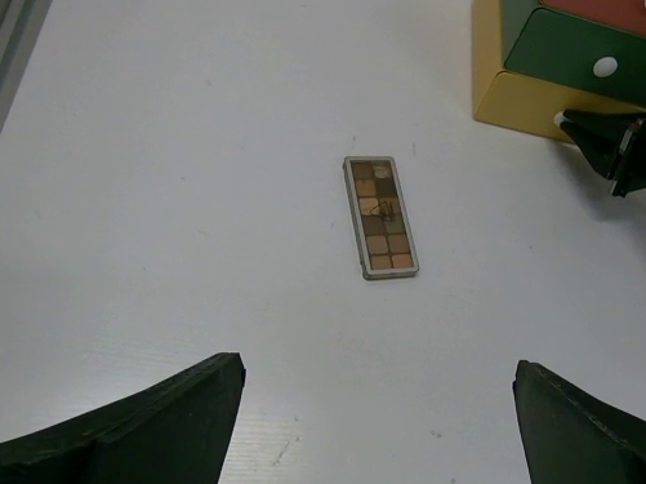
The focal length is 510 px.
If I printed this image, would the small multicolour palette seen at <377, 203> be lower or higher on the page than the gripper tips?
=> higher
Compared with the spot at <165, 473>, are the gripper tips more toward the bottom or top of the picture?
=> top
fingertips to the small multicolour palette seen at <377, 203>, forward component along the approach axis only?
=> ~31.1 centimeters
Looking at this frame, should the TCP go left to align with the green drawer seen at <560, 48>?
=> nope
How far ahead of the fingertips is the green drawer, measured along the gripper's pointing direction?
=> ~41.3 centimeters
